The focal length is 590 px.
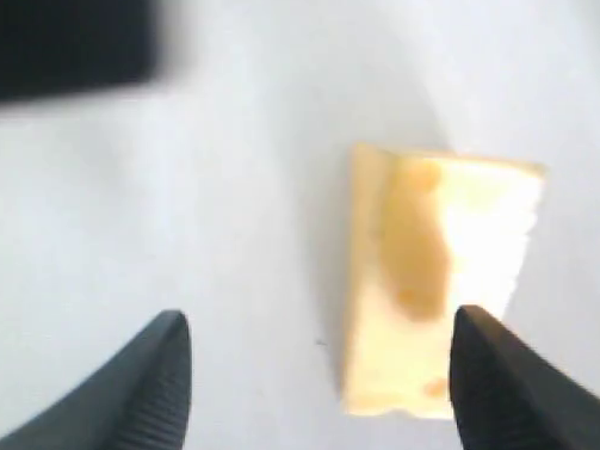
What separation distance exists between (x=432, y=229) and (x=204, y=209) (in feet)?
0.20

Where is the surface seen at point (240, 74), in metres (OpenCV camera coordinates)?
(-0.017, -0.044, 0.169)

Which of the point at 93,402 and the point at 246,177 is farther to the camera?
the point at 246,177

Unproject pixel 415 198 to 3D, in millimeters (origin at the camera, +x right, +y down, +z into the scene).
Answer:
(26, -6, 133)

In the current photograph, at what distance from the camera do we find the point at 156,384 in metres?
0.10

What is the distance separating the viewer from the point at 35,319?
149 mm

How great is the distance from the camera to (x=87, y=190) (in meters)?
0.16

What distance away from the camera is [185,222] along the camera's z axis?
0.520 feet

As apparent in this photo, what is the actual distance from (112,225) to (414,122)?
9.0cm

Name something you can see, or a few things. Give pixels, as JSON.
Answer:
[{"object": "yellow sponge", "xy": [435, 289]}]

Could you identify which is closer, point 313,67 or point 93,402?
point 93,402

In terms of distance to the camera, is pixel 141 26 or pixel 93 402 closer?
pixel 93 402

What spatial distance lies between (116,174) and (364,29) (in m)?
0.09

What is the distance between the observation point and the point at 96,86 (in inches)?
6.40

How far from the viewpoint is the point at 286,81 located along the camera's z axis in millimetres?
170

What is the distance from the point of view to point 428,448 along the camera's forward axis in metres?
0.15

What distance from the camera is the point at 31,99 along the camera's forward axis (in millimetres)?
159

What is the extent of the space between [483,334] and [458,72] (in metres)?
0.10
